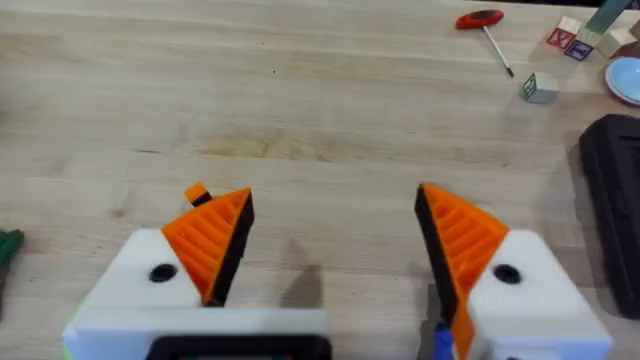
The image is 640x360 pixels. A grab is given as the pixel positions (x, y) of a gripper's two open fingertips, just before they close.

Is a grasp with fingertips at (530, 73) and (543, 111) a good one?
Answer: Yes

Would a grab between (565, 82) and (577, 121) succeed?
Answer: No

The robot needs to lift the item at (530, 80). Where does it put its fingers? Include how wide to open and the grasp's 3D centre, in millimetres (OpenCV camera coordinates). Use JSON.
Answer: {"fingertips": [[511, 96], [561, 88]], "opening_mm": 77, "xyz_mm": [300, -117, 515]}

